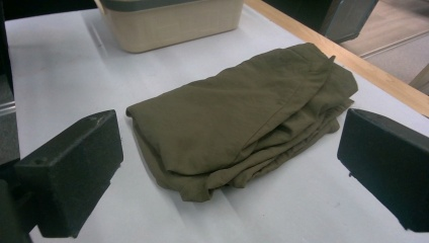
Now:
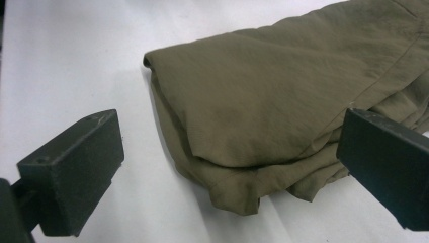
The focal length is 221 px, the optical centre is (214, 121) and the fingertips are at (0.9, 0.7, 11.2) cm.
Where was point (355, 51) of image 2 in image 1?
[273, 86]
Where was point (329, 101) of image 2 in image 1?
[252, 124]
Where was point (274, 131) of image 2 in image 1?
[217, 148]
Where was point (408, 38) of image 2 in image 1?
[304, 75]
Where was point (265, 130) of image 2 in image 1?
[212, 148]
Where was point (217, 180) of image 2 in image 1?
[183, 184]
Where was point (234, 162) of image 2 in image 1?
[193, 171]
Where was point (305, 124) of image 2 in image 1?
[236, 140]
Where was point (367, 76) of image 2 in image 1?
[278, 104]
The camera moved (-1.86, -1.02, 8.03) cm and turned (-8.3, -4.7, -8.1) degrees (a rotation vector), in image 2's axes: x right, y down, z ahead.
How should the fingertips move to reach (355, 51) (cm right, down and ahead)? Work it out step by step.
Same point in image 1: (273, 86)
Lens distortion: small
Without the rotation = (273, 86) rotated by (8.3, 4.7, 8.1) degrees = (302, 61)
Parallax in x = 302 − 355 = -53 px
Pixels from centre = 302 − 214 = 88 px
Depth = (focal length × move right − pixels from centre × move ahead) / parallax = (221 × (-1.86) − 88 × 8.03) / (-53) = (-411.06 − 706.64) / (-53) = -1117.7 / (-53) = 21.1 cm
Right of the camera ≈ 13.7 cm
Down from the camera ≈ -6.8 cm
From the fingertips = (right, down, depth) − fingertips = (13.7, -6.8, 21.1) − (0.9, 0.7, 11.2) = (12.8, -7.5, 9.9) cm
If I closed now, would that point be between the fingertips? no
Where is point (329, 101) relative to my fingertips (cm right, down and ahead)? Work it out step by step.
Same point in image 1: (252, 124)
Lens distortion: small
Without the rotation = (252, 124) rotated by (8.3, 4.7, 8.1) degrees = (273, 98)
Parallax in x = 273 − 329 = -56 px
Pixels from centre = 273 − 214 = 59 px
Depth = (focal length × move right − pixels from centre × move ahead) / parallax = (221 × (-1.86) − 59 × 8.03) / (-56) = (-411.06 − 473.77) / (-56) = -884.83 / (-56) = 15.8 cm
Right of the camera = (x − centre x) × depth / focal length = (329 − 214) × 15.8 / 221 = 8.2 cm
Down from the camera = (y − centre y) × depth / focal length = (101 − 121) × 15.8 / 221 = -1.4 cm
From the fingertips = (right, down, depth) − fingertips = (8.2, -1.4, 15.8) − (0.9, 0.7, 11.2) = (7.3, -2.1, 4.6) cm
If I closed now, would that point be between the fingertips? no
